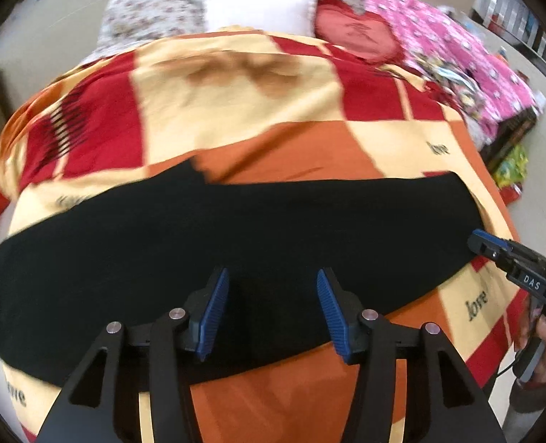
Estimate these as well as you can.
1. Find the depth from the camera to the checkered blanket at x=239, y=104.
22.4 centimeters
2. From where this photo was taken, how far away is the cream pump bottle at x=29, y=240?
cream pump bottle not found
